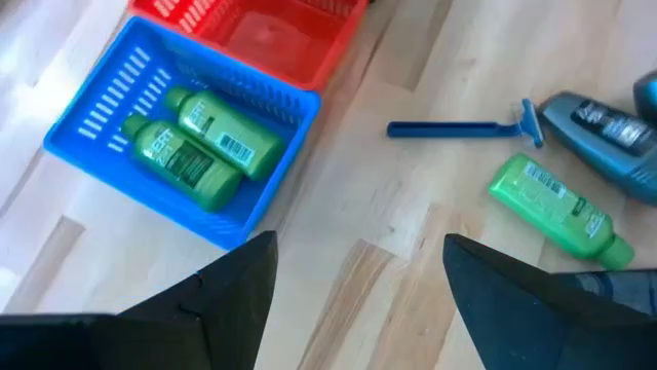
Where along the depth axis is the blue basket near [113, 154], counting from the camera? -> 10.0in
What depth does the camera see the spot at [27, 231] at? -> 10.3in
How much is the distance from the spot at [255, 159] to the spot at [132, 226]? -> 4.5in
Please report the distance between the lens and the spot at [467, 42]. -> 11.1in
What distance separates the blue basket near [113, 154] from the spot at [506, 26]? -> 13.4in
Give me the range from the camera to the spot at [132, 226]. -> 10.2in
